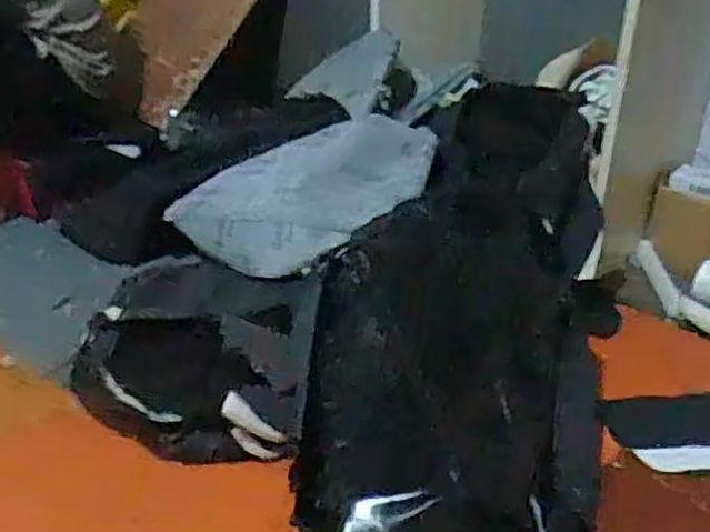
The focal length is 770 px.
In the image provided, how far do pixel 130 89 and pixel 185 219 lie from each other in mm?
319

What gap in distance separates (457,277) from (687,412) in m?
0.34

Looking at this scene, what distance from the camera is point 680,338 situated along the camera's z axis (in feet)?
3.30

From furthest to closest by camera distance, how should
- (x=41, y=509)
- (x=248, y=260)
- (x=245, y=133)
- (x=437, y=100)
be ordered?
(x=245, y=133) → (x=437, y=100) → (x=248, y=260) → (x=41, y=509)

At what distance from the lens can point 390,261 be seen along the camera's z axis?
934mm

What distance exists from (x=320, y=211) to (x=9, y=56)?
0.53 meters

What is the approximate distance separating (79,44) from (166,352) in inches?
24.20

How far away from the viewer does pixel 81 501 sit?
2.491ft

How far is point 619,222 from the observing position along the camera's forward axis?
3.970 ft

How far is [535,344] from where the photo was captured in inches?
36.69

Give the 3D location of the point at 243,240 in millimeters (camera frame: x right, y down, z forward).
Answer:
(-144, -32, 1098)

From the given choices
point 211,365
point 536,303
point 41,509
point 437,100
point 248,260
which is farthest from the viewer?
point 437,100

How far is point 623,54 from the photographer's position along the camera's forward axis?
1210mm

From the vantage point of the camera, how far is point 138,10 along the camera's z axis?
6.025 feet

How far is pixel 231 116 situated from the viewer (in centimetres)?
145.6

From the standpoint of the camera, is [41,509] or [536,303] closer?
[41,509]

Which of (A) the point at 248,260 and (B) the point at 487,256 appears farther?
(A) the point at 248,260

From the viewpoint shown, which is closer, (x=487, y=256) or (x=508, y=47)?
(x=487, y=256)

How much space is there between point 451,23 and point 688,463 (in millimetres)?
834

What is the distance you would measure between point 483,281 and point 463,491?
32.7 centimetres

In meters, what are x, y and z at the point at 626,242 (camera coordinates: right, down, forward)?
(0.449, -0.039, 1.223)

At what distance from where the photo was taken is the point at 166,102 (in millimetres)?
1382

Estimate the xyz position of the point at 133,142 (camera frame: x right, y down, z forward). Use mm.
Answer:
(-344, -193, 1343)
